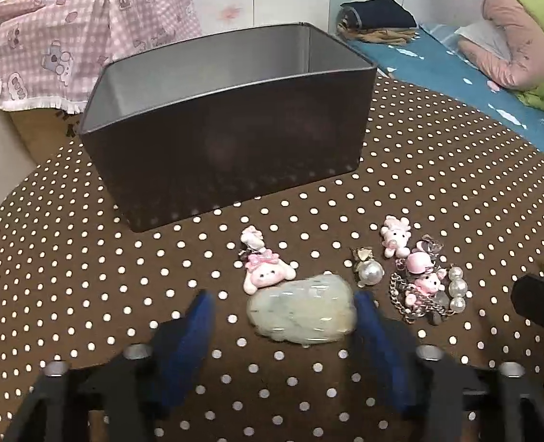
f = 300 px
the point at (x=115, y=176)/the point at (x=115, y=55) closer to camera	The point at (x=115, y=176).
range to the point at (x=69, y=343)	11.4 cm.
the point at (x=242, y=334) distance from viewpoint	12.0 cm.
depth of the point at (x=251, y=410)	9.9 cm.
